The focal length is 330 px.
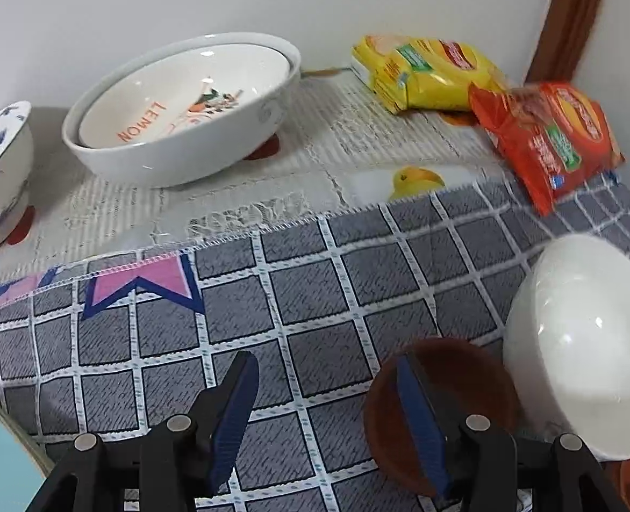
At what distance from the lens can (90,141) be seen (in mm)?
201

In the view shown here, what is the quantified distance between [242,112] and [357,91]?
18.8cm

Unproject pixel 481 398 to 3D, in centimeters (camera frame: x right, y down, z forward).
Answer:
(7.7, 6.6, 12.9)

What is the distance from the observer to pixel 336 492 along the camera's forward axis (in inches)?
4.87

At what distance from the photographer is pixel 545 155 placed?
19.9 centimetres

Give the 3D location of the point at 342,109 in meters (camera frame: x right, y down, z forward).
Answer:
(0.025, -0.140, 0.292)

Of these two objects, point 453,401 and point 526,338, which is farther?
point 526,338

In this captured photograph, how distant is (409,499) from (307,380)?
80 mm

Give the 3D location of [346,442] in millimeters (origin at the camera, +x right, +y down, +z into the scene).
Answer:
(15, 88, 138)

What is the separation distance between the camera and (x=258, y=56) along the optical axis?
26.0 cm

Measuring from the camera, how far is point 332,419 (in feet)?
0.474

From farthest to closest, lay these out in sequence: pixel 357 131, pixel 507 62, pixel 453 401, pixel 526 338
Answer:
pixel 507 62 → pixel 357 131 → pixel 526 338 → pixel 453 401

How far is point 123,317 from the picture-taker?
0.170 m

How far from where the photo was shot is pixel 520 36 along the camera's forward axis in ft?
1.173

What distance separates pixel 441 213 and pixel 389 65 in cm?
16.0

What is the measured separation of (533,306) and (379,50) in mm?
276

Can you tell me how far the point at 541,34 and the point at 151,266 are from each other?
0.617 m

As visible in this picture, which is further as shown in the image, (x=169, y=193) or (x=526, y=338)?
(x=169, y=193)

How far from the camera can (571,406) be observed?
0.136 metres

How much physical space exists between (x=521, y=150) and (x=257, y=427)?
0.846ft

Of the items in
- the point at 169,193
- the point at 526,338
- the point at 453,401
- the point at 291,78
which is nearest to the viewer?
the point at 453,401

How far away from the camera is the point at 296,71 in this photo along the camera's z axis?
0.202m

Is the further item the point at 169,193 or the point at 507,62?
the point at 507,62
